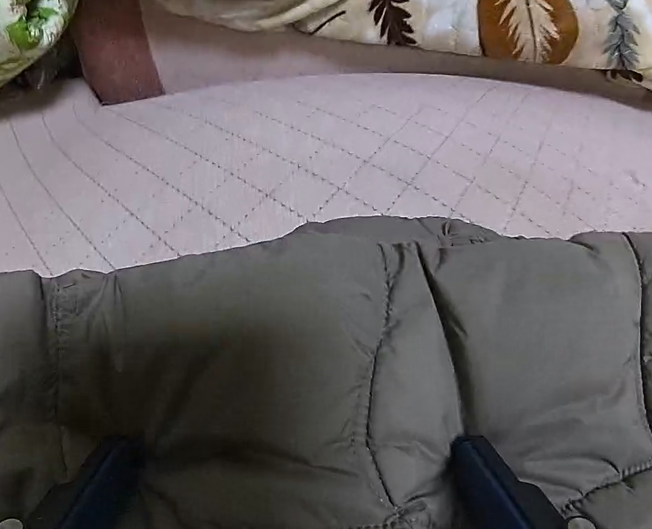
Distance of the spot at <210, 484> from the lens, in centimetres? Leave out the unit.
9.2

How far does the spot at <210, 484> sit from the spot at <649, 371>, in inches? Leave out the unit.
5.3

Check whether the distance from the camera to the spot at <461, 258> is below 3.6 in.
No.

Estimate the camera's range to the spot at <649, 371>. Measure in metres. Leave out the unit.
0.099

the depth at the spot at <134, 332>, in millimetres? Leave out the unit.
107

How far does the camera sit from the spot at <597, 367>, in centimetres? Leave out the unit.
9.9

